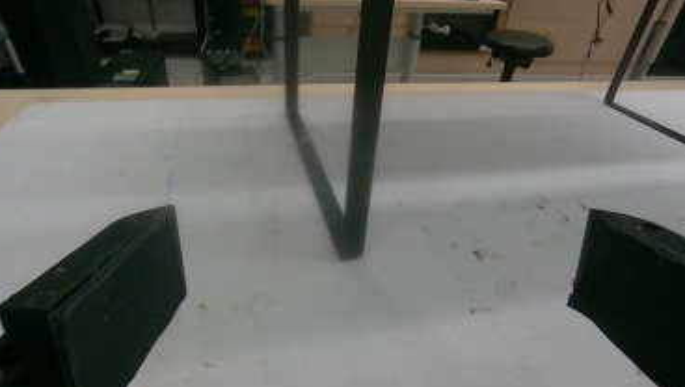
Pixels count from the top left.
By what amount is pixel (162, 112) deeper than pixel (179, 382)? 20.1 cm.
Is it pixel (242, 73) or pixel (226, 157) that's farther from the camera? Pixel (242, 73).
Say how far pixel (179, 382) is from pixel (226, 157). 17.7 cm.
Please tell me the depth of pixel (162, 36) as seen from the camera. 266.4 cm.
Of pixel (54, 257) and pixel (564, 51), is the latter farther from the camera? Yes.
